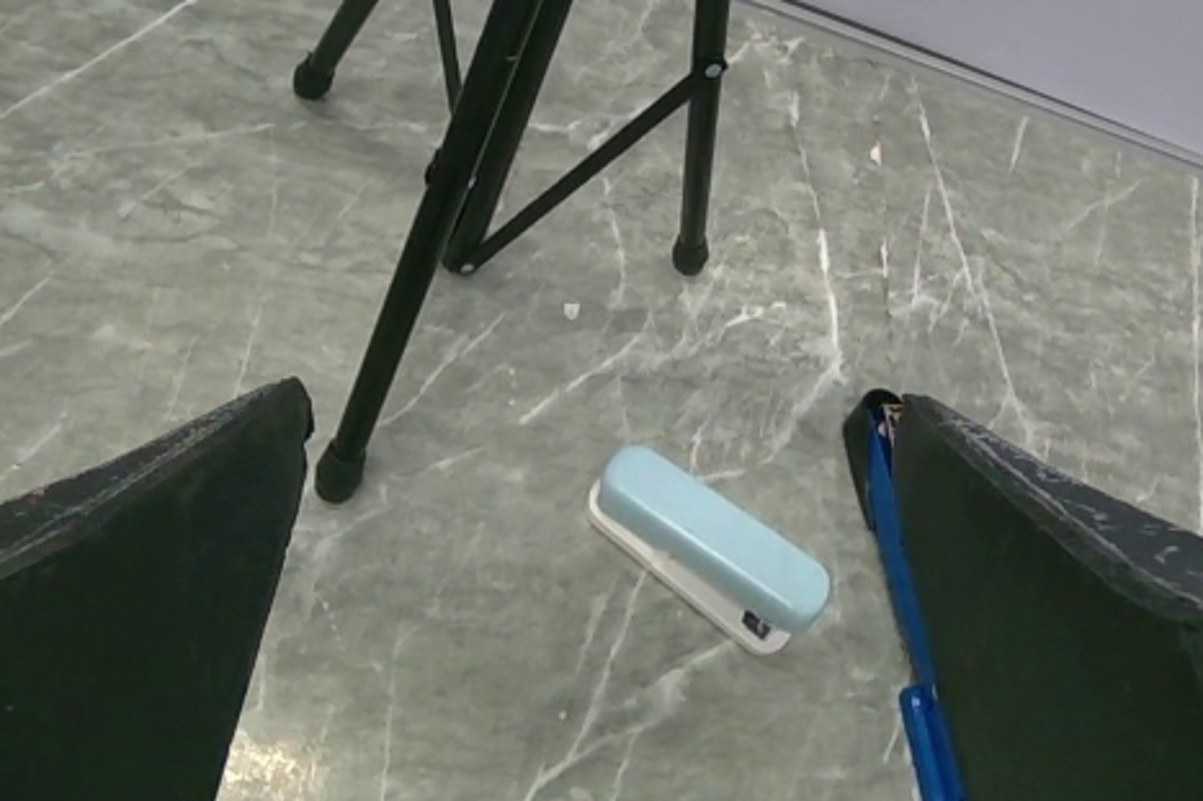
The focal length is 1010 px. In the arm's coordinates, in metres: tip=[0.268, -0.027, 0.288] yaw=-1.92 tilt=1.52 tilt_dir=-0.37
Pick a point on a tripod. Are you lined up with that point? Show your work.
Tripod: at (483, 104)
Spot straight below the gripper: (357, 769)
Gap right in the picture ≈ -0.012 m, after correcting for the viewing angle (in raw pixels, the point is right of the landing spot)
Gap up in the picture ≈ 0.156 m
Picture right, in the arm's axes = (cos(yaw), sin(yaw)) = (cos(-1.92), sin(-1.92)) = (-0.342, -0.940)
Picture up, in the arm's axes = (-sin(yaw), cos(yaw)) = (0.940, -0.342)
Move = gap right × picture right + gap up × picture up = -0.012 × (-0.342, -0.940) + 0.156 × (0.940, -0.342) = (0.151, -0.042) m
New position = tip + move = (0.268, -0.027) + (0.151, -0.042) = (0.419, -0.069) m
Length of the move = √(0.151² + (-0.042)²) = 0.157 m
Lined up (within 0.02 m)? 0.157 ≥ 0.02, so no
